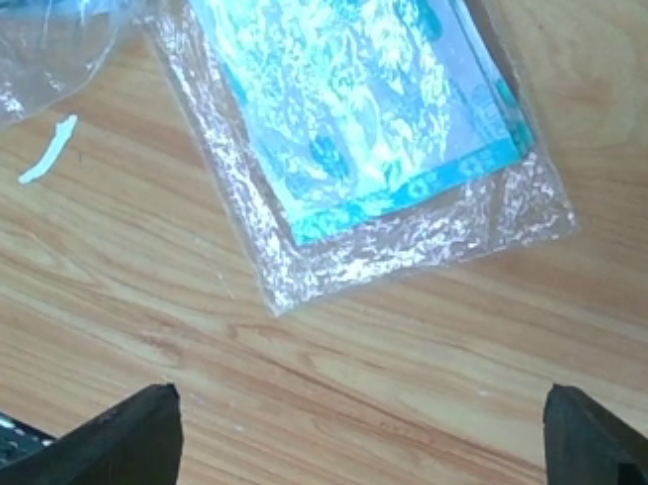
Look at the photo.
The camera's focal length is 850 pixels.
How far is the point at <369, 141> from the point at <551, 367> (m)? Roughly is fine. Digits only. 0.07
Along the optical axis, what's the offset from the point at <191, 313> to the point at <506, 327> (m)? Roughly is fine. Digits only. -0.04
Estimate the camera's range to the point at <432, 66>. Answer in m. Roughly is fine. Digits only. 0.19
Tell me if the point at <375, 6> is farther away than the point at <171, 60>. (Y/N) N
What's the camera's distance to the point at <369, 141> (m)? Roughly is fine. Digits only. 0.20
